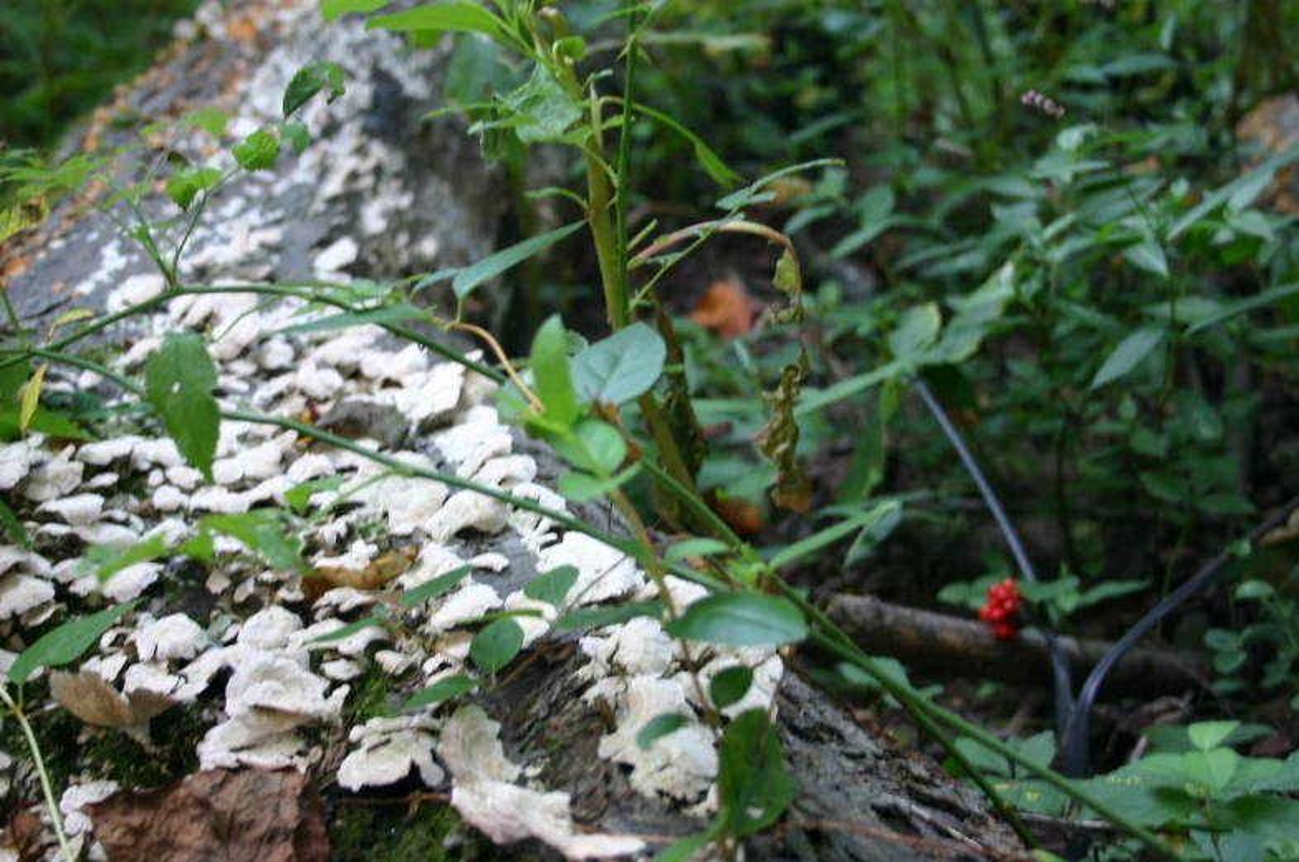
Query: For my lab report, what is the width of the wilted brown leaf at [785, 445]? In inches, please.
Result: 1.0in
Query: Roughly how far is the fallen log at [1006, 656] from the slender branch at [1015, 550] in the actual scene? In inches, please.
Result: 3.9in
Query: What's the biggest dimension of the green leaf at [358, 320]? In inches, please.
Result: 3.6in
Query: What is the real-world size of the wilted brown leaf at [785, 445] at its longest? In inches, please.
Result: 4.0in
